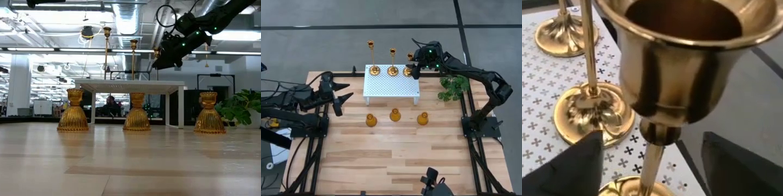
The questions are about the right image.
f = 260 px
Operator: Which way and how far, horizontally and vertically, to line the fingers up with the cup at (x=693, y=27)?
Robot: The move is 0.5 cm to the right and 4.9 cm up.
